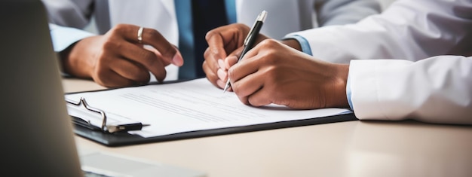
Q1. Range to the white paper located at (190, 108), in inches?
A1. 43

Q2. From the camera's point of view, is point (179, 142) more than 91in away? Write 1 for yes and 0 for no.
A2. 0

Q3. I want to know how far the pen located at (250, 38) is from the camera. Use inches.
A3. 48

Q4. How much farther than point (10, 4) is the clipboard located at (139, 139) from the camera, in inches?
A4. 10

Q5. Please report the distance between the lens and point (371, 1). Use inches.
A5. 67

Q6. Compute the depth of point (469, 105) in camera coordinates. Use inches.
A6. 40

